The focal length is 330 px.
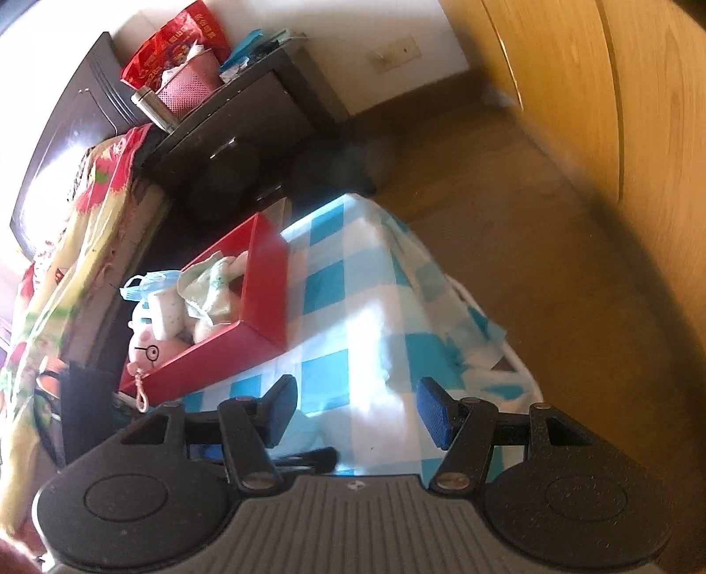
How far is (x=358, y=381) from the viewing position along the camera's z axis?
0.279 meters

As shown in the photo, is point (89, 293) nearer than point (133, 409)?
No

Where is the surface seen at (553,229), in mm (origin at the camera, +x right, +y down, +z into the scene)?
(382, -150, 543)

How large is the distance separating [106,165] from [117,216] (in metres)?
0.313

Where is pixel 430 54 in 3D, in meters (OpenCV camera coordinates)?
(0.249, -0.846, 0.839)

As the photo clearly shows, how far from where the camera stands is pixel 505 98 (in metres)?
0.703

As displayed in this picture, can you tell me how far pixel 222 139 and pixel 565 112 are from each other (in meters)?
0.770

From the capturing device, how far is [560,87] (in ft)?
1.210

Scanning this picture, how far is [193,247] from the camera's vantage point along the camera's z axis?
90.7 centimetres

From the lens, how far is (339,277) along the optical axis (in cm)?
35.7

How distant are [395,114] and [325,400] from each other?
1.071 metres

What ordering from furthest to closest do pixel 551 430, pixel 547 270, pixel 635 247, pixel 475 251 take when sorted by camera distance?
1. pixel 475 251
2. pixel 547 270
3. pixel 635 247
4. pixel 551 430

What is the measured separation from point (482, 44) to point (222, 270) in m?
0.833

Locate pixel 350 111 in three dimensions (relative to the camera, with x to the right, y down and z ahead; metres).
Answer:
(-0.019, -0.695, 1.026)

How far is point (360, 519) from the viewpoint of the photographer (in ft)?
0.155

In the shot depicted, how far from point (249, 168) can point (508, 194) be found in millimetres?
651

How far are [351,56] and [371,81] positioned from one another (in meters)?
0.118

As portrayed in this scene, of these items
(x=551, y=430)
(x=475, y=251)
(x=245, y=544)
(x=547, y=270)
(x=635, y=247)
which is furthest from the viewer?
(x=475, y=251)

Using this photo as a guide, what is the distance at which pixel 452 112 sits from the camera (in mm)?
944

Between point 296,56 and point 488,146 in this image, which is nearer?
point 296,56

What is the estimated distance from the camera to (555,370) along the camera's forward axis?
0.422m

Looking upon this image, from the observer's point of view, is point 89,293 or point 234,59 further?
point 234,59

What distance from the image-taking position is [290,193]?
0.866 metres
